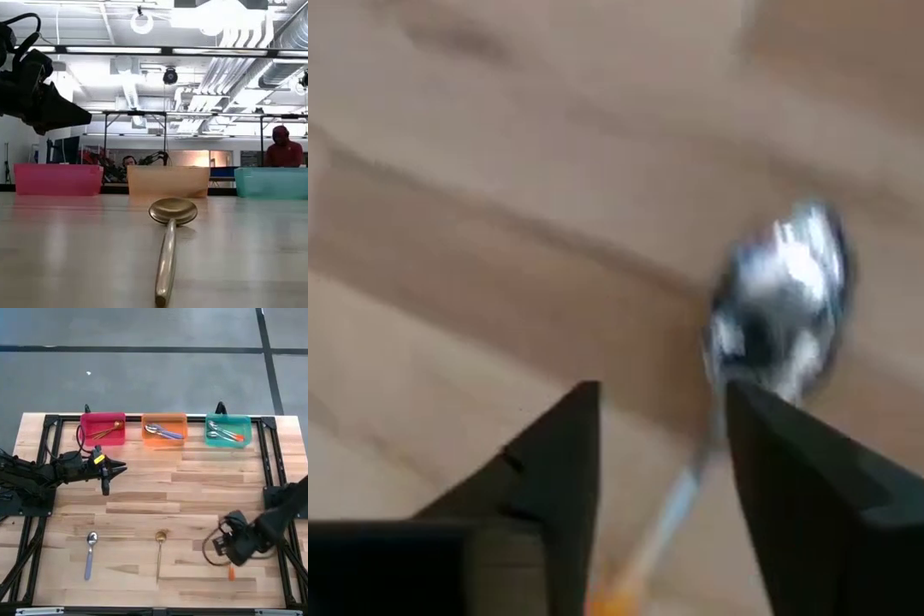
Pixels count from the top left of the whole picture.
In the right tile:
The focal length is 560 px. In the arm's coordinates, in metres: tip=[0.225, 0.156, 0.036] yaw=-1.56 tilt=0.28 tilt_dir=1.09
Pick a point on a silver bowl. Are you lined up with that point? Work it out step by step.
Silver bowl: at (784, 305)
Where the gripper would land: (695, 335)
Error right in the picture ≈ 0.024 m
Error up in the picture ≈ 0.010 m
Picture right, in the arm's axes = (cos(yaw), sin(yaw)) = (cos(-1.56), sin(-1.56)) = (0.011, -1.000)
Picture up, in the arm's axes = (-sin(yaw), cos(yaw)) = (1.000, 0.011)
Move = error right * picture right + error up * picture up = 0.024 * (0.011, -1.000) + 0.010 * (1.000, 0.011) = (0.010, -0.024) m
New position = tip + move = (0.225, 0.156) + (0.010, -0.024) = (0.235, 0.132) m
Length of the move = sqrt(0.010^2 + (-0.024)^2) = 0.026 m
Lined up (within 0.02 m)? 0.026 >= 0.02, so no
